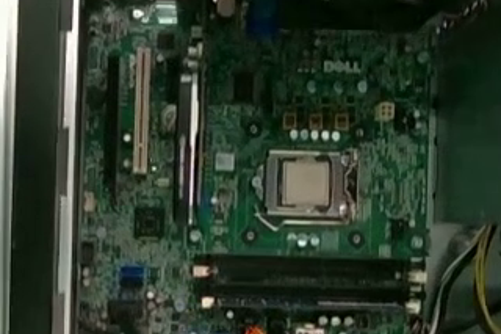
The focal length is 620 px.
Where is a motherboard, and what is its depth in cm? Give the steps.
Position in the image: (255, 163)
Opposite edges: (242, 329), (264, 35)
Apparent size = √((264 - 242)² + (329 - 35)²) = 295 px
True size ≈ 20.6 cm
Depth = focal length × true size / apparent size = 620 × 20.6 / 295 = 43.3 cm
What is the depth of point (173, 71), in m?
0.432
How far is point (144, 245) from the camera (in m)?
0.435
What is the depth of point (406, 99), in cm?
43.6
